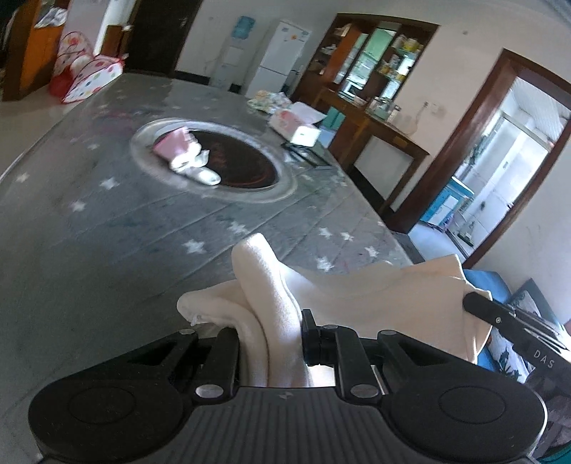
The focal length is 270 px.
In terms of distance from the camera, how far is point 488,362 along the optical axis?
909 millimetres

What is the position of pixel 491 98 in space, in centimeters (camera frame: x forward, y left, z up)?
(136.2, -161.2, 120.6)

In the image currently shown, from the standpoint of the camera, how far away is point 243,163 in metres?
0.46

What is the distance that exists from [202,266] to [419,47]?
3074 millimetres

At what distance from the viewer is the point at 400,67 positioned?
235.7 centimetres

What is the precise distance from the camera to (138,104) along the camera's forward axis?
1.580ft

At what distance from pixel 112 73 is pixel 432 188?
3.23m

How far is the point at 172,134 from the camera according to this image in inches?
13.91

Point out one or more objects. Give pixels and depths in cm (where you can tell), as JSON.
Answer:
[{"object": "small pink-and-white garment", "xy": [186, 155], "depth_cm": 35.1}, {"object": "cream cloth", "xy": [357, 293]}, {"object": "round dark inset", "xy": [236, 164], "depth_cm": 45.2}]

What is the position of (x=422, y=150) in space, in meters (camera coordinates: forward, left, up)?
(1.873, -1.113, 0.823)

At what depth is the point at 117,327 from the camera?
17.2 centimetres

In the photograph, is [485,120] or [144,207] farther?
[485,120]

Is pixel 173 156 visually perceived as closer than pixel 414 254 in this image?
Yes

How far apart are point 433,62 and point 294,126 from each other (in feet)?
7.48

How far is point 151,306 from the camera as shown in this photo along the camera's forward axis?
0.20 meters

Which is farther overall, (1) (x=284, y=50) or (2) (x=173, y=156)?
(1) (x=284, y=50)

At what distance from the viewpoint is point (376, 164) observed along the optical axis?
8.009ft

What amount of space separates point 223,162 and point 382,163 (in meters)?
2.31
